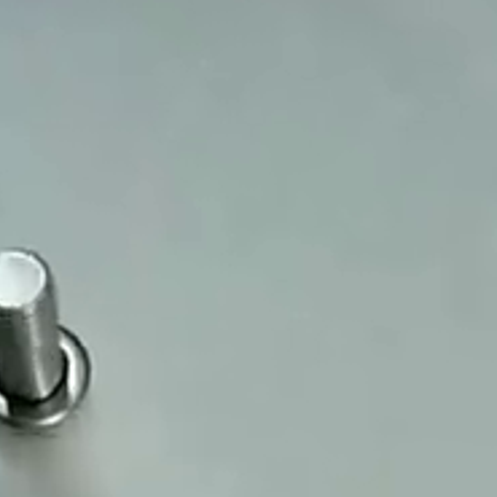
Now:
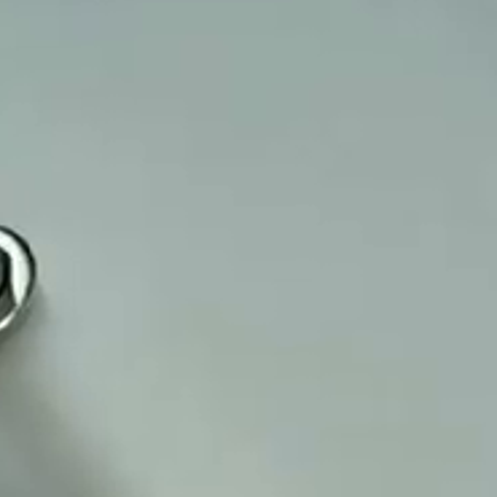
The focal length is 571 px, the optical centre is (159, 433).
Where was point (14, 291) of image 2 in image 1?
[70, 389]
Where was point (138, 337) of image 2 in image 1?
[168, 437]
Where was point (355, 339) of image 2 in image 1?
[352, 456]
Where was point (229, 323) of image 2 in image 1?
[247, 433]
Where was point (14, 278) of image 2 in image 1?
[71, 377]
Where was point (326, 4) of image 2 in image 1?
[364, 119]
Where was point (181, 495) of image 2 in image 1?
out of view
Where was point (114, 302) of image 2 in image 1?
[150, 403]
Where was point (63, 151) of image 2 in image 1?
[115, 250]
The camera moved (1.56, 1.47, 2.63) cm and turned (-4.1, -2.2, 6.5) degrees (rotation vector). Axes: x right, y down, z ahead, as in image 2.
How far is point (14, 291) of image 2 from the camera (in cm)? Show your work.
Same point in image 1: (70, 389)
Lens distortion: too large to triangulate
Depth by eye: about 14.8 cm
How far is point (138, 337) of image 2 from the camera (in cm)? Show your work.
Same point in image 1: (168, 437)
Lens distortion: small
Without the rotation = (168, 437) rotated by (4.1, 2.2, -6.5) degrees = (188, 394)
Shift in y = 394 - 337 = 57 px
Pixels from centre = 394 - 433 = -39 px
Depth = (focal length * move down - pixels from centre * move ahead) / shift = (571 * 1.47 - (-39) * 2.63) / 57 = (839.37 - (-102.57)) / 57 = 941.94 / 57 = 16.5 cm
